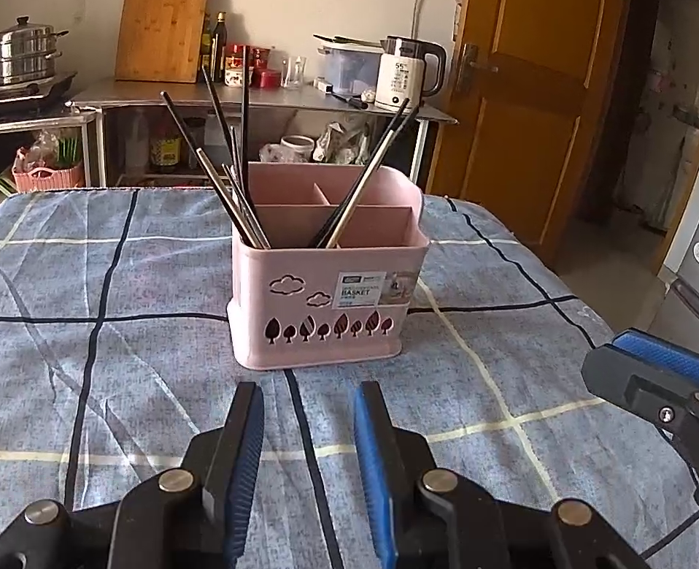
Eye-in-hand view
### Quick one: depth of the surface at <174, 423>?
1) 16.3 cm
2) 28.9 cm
2

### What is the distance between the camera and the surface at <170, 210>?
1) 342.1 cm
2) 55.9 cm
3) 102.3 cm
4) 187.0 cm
2

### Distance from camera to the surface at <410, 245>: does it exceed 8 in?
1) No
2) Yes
2

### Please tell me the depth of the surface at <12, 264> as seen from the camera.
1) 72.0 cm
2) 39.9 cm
2

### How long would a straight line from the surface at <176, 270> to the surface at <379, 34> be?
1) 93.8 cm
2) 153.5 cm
2

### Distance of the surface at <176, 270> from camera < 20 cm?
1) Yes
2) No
2

